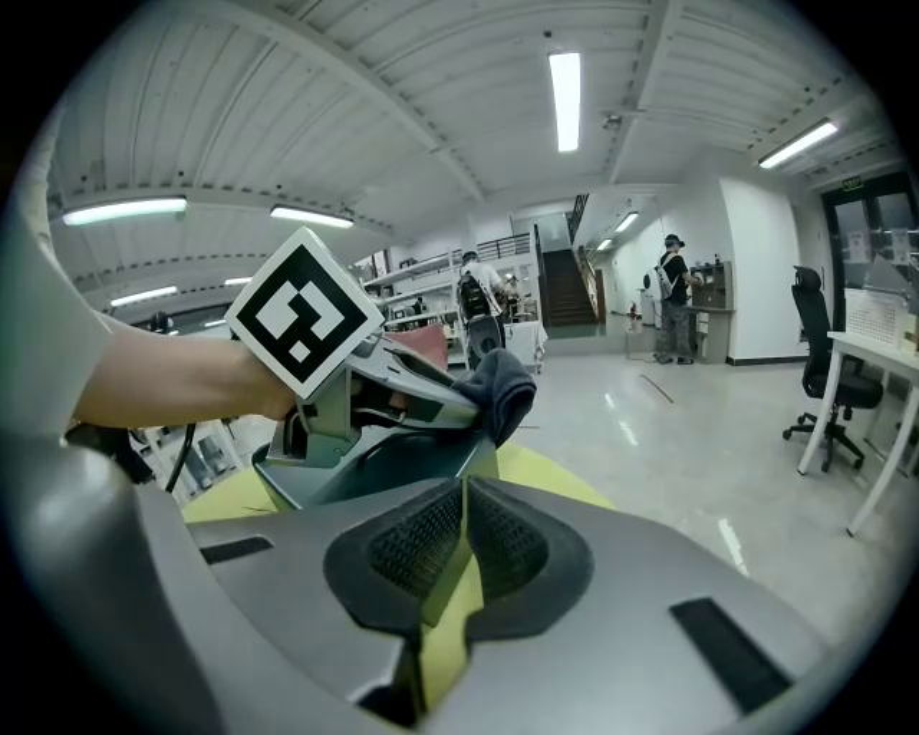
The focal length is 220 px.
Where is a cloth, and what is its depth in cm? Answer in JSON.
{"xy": [507, 388], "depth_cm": 19.0}
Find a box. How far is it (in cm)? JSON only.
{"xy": [372, 467], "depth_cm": 17.6}
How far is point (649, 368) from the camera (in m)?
2.307
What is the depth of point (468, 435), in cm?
20.1
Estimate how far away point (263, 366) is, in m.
0.115
